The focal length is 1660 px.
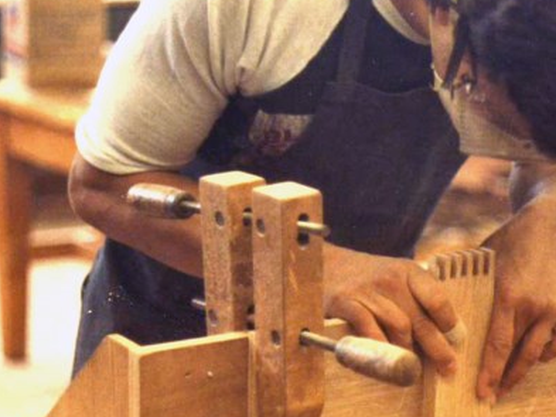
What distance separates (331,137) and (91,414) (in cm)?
51

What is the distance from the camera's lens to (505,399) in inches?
57.3

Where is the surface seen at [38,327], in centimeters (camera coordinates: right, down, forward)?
(-64, 32, 446)

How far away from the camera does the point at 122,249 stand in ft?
6.00

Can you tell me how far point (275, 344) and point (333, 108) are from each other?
47cm

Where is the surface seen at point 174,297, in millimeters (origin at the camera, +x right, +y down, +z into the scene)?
(-112, 96, 1796)

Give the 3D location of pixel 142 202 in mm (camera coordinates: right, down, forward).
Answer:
(-112, -5, 1373)

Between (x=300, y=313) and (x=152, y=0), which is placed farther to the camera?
(x=152, y=0)

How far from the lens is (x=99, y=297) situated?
1844 millimetres

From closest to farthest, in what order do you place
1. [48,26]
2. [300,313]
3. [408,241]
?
[300,313] < [408,241] < [48,26]

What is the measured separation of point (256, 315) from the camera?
1.28m

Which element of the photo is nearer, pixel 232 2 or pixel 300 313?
pixel 300 313

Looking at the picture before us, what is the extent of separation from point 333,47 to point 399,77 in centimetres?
9

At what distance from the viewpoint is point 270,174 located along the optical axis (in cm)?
173

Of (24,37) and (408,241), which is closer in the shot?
(408,241)

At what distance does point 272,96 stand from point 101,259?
32 centimetres

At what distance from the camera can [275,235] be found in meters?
1.25

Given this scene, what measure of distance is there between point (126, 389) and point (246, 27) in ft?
1.52

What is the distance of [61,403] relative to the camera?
1355 mm

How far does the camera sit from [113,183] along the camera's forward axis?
163cm

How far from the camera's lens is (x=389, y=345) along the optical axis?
1.21m

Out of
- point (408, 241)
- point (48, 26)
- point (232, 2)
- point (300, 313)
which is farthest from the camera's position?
point (48, 26)

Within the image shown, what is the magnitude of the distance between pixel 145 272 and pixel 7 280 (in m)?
2.32
